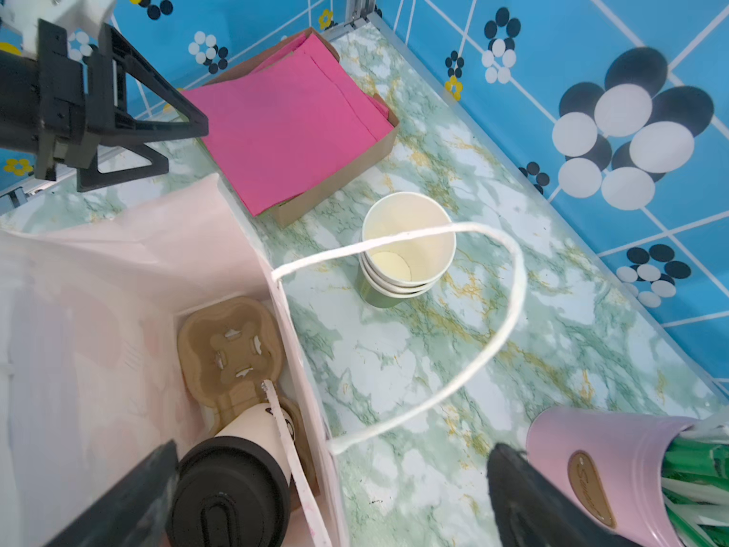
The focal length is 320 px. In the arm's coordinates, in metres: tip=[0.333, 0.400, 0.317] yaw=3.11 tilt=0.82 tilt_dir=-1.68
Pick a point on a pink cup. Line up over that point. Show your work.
Pink cup: at (622, 441)
Going straight down, the gripper lands at: (314, 443)
Offset right in the image ≈ 0.269 m
Offset up in the image ≈ -0.009 m
Image right, in the arm's axes = (cos(yaw), sin(yaw)) = (cos(3.11), sin(3.11)) = (-1.000, 0.032)
Image up, in the arm's axes = (-sin(yaw), cos(yaw)) = (-0.032, -1.000)
Move = offset right · image right + offset up · image up = 0.269 · (-1.000, 0.032) + (-0.009) · (-0.032, -1.000) = (-0.269, 0.018) m
Goal = tip + move = (0.333, 0.400) + (-0.269, 0.018) = (0.064, 0.418) m
Distance to move = √((-0.269)² + 0.018²) = 0.270 m
Already lined up (within 0.02 m)? 0.270 ≥ 0.02, so no
